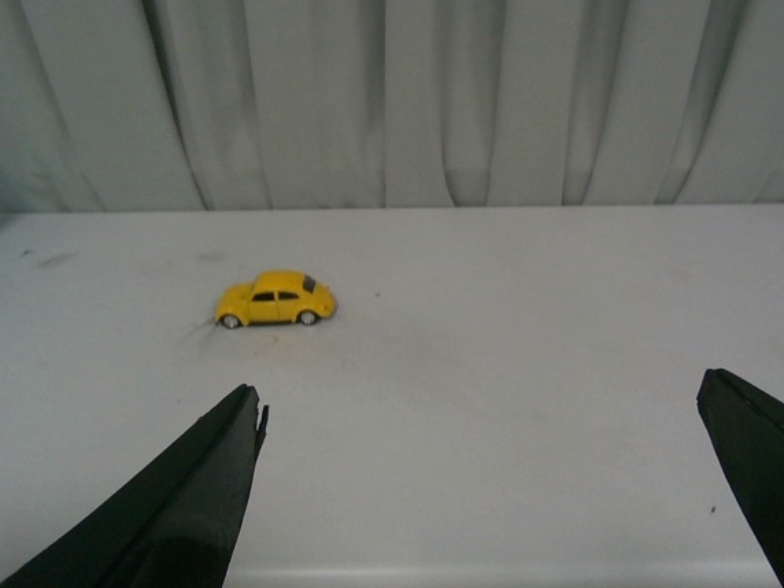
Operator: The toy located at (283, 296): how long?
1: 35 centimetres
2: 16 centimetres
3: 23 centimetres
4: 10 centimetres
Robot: 4
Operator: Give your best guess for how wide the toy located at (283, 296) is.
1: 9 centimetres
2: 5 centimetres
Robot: 2
